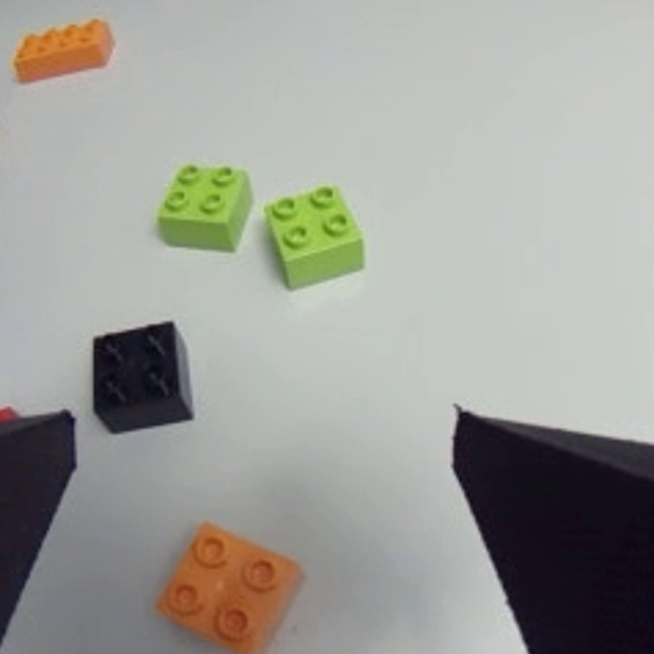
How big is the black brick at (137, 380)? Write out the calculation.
Real size ≈ 3.5 cm
Edges: (128, 331), (146, 426)
Apparent size = √((146 − 128)² + (426 − 331)²) = 97 px
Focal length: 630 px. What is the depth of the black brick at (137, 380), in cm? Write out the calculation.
Depth = focal length × real size ÷ apparent size = 630 × 3.5 ÷ 97 = 22.7 cm
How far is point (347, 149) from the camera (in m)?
0.296
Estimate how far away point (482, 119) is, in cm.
29.8
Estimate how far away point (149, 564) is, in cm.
18.5
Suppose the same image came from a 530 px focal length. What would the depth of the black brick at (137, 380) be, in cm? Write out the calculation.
Depth = focal length × real size ÷ apparent size = 530 × 3.5 ÷ 97 = 19.1 cm
